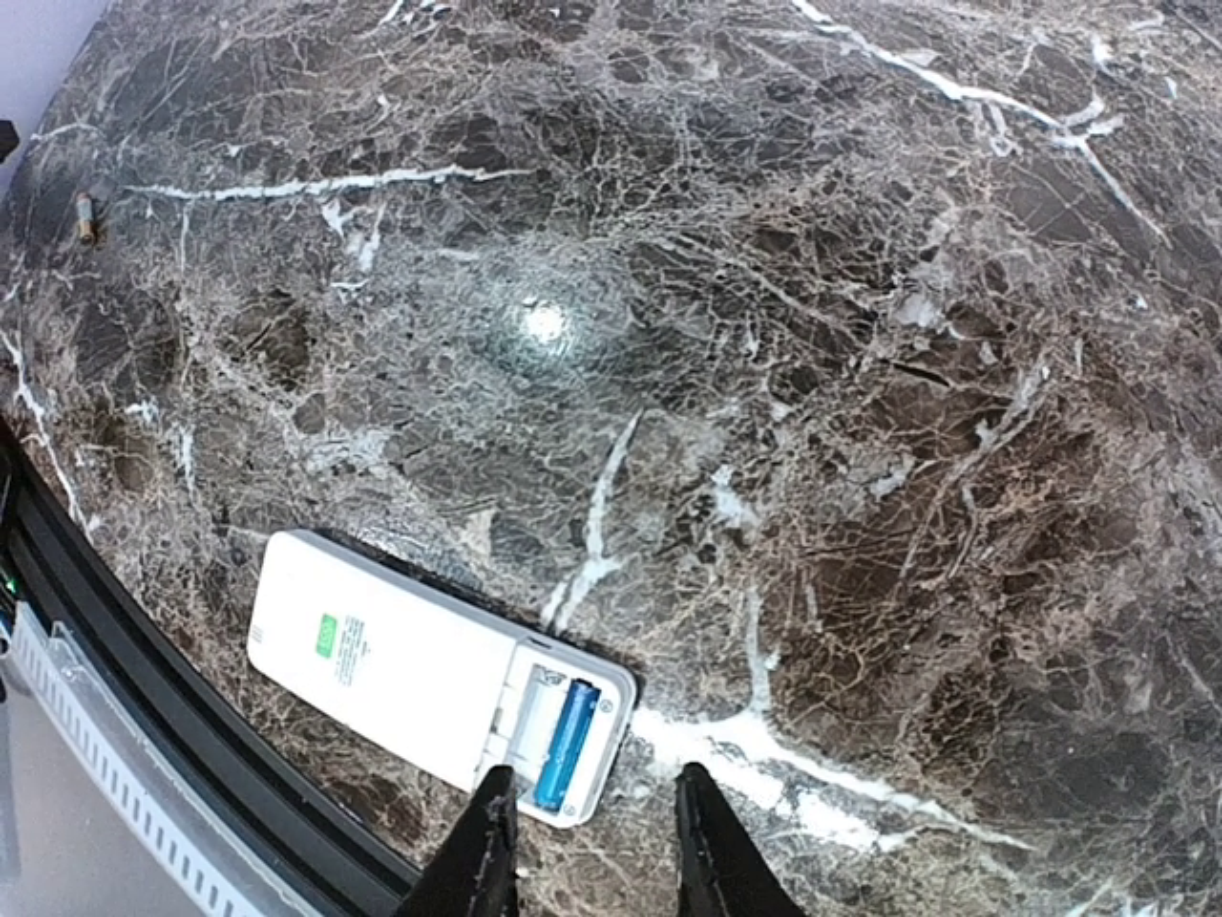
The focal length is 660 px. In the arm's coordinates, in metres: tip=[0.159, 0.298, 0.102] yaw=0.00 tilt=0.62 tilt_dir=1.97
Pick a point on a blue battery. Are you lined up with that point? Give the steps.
Blue battery: at (569, 734)
Spot straight below the gripper: (684, 675)
Error right in the picture ≈ -0.031 m
Error up in the picture ≈ -0.016 m
Picture right, in the arm's axes = (cos(yaw), sin(yaw)) = (cos(0.00), sin(0.00)) = (1.000, 0.000)
Picture up, in the arm's axes = (-sin(yaw), cos(yaw)) = (0.000, 1.000)
Move = error right × picture right + error up × picture up = -0.031 × (1.000, 0.000) + (-0.016) × (0.000, 1.000) = (-0.031, -0.016) m
New position = tip + move = (0.159, 0.298) + (-0.031, -0.016) = (0.128, 0.282) m
Length of the move = √((-0.031)² + (-0.016)²) = 0.035 m
Lined up (within 0.02 m)? 0.035 ≥ 0.02, so no
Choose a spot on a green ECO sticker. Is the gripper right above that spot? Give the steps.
Green ECO sticker: at (329, 629)
Spot straight below the gripper: (684, 675)
Error right in the picture ≈ -0.114 m
Error up in the picture ≈ 0.010 m
Picture right, in the arm's axes = (cos(yaw), sin(yaw)) = (cos(0.00), sin(0.00)) = (1.000, 0.000)
Picture up, in the arm's axes = (-sin(yaw), cos(yaw)) = (0.000, 1.000)
Move = error right × picture right + error up × picture up = -0.114 × (1.000, 0.000) + 0.010 × (0.000, 1.000) = (-0.114, 0.010) m
New position = tip + move = (0.159, 0.298) + (-0.114, 0.010) = (0.045, 0.308) m
Length of the move = √((-0.114)² + 0.010²) = 0.114 m
Lined up (within 0.02 m)? 0.114 ≥ 0.02, so no
